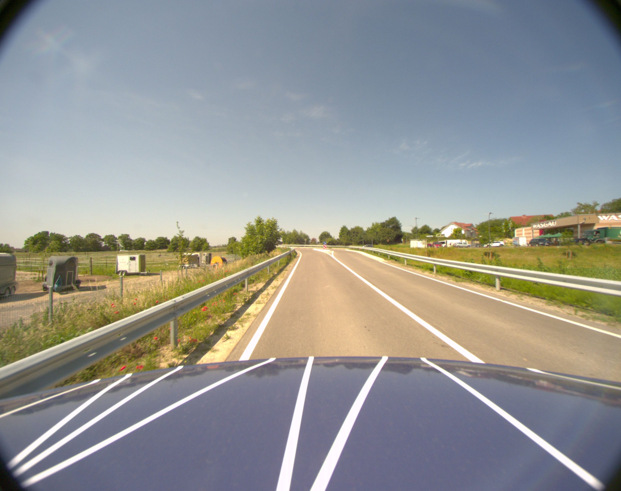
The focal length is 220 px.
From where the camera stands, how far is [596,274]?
77.5 ft

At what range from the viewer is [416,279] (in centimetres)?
985

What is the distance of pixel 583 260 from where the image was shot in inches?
1325

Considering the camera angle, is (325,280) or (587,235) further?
(587,235)

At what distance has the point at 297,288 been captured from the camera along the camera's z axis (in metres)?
8.17

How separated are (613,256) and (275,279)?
53238 mm

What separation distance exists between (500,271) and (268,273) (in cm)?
928

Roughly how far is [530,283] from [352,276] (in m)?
5.98

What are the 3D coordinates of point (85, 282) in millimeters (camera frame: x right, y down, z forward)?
(-21315, 3233, 20578)

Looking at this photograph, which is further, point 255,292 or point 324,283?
point 324,283

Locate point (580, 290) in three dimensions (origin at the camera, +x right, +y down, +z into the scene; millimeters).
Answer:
(6012, 957, 4885)

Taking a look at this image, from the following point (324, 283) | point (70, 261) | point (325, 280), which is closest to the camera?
point (324, 283)

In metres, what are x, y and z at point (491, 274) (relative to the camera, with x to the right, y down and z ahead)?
(6.10, 0.89, 7.41)

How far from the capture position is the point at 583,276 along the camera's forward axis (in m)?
24.1

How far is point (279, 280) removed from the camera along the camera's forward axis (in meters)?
10.2

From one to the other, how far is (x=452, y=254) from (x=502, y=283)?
128 ft

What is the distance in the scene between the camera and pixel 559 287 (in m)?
5.30

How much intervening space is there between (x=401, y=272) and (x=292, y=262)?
372 inches

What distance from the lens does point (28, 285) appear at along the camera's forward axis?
17.6 metres

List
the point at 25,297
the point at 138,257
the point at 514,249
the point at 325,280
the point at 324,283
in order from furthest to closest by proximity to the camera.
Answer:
1. the point at 514,249
2. the point at 138,257
3. the point at 25,297
4. the point at 325,280
5. the point at 324,283

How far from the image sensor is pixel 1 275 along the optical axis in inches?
539

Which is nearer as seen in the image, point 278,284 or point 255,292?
point 255,292

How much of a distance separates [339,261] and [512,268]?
29105 millimetres
